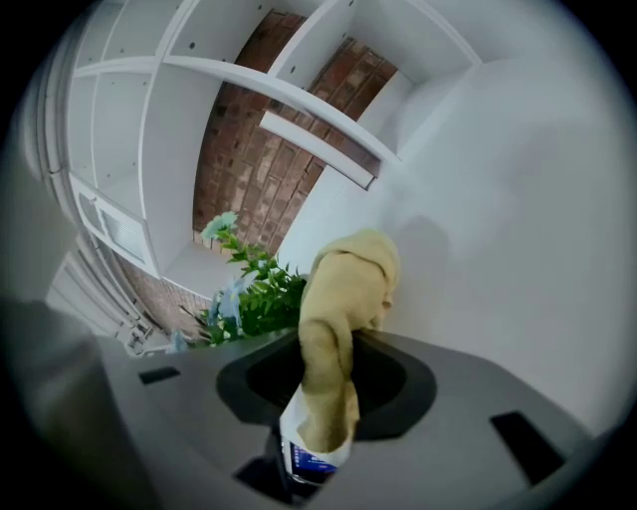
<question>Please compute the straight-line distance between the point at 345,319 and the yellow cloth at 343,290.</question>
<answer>1.8 centimeters</answer>
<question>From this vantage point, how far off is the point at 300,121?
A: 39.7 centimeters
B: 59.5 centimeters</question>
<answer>A</answer>
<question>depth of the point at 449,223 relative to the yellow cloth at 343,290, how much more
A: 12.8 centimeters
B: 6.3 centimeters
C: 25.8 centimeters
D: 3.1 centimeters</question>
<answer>D</answer>
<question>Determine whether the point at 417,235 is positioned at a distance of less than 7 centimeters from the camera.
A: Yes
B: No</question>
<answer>B</answer>
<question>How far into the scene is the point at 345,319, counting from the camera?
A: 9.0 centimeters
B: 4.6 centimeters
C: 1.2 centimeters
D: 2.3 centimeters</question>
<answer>A</answer>
